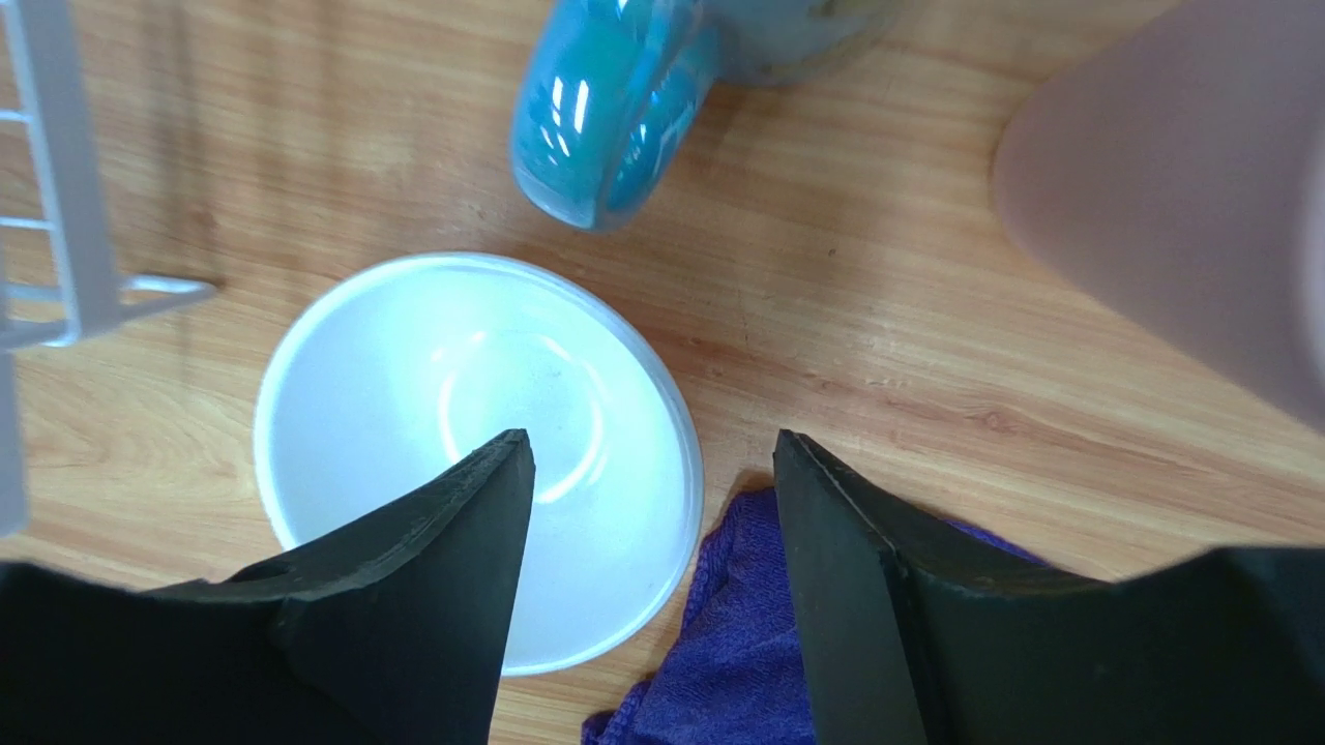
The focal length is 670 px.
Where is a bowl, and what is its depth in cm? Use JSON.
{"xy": [452, 348], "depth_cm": 20.7}
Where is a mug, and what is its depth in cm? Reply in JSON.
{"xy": [632, 55], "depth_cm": 9.6}
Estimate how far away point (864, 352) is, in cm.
20.8
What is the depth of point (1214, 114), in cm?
8.8
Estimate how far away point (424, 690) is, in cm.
8.4
